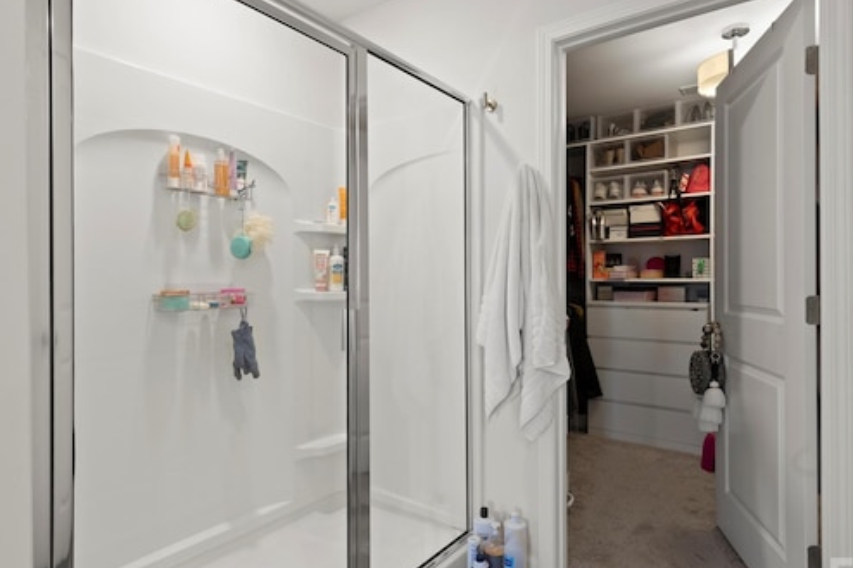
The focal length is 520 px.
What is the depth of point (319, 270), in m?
2.232
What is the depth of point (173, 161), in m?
1.984
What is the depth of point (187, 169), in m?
2.027
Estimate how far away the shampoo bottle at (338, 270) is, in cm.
210.7
